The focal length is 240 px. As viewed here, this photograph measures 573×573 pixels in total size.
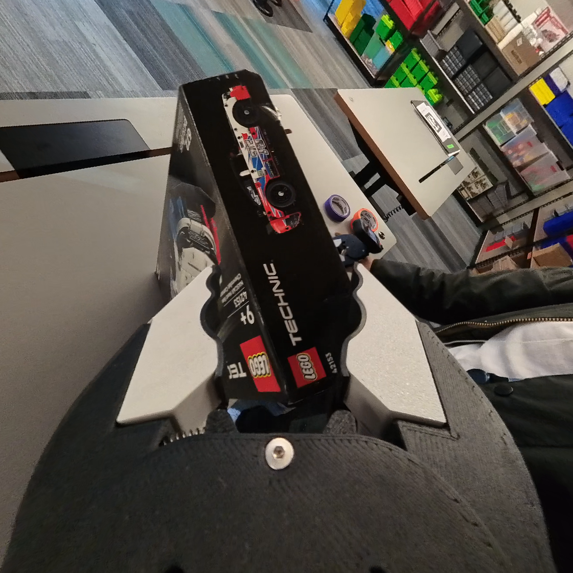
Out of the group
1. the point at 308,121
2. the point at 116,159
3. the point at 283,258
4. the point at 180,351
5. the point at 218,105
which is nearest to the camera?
the point at 180,351

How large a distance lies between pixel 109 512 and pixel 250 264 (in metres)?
0.132

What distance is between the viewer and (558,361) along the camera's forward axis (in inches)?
11.56

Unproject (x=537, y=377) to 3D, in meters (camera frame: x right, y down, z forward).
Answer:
(0.343, 0.123, 0.328)

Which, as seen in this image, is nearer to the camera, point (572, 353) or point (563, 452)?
point (563, 452)

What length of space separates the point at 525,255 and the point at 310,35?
3.751 meters

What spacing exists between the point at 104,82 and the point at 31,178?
1.573 metres

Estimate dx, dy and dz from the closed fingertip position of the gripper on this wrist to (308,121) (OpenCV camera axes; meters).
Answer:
(0.092, -0.668, 0.839)

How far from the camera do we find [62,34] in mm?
1433

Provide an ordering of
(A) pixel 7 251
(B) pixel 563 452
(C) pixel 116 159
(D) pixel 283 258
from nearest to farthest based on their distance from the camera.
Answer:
(D) pixel 283 258 → (B) pixel 563 452 → (A) pixel 7 251 → (C) pixel 116 159

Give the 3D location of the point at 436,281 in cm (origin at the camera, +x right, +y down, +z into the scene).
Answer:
(32.3, -1.0, 51.6)

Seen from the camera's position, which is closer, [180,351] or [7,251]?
[180,351]

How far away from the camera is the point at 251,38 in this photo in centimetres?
243.9

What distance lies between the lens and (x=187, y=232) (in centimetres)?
24.6

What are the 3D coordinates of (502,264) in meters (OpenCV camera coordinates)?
(2.245, -0.231, 2.503)

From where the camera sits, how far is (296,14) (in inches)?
125.74

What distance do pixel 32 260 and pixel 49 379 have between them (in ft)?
0.668

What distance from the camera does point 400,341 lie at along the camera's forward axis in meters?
0.081

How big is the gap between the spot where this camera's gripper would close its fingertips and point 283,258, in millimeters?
13

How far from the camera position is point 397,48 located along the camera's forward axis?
3.222 m

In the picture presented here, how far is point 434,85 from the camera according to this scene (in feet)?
10.549

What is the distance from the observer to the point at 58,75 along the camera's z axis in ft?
4.366

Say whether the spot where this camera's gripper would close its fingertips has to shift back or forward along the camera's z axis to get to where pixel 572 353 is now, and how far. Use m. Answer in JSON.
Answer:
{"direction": "forward", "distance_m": 0.138}

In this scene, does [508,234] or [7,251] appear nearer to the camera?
[7,251]

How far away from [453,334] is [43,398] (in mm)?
671

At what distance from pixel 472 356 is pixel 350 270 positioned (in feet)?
1.016

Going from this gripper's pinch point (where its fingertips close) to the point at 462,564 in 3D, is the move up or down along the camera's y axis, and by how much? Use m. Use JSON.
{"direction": "down", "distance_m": 0.057}
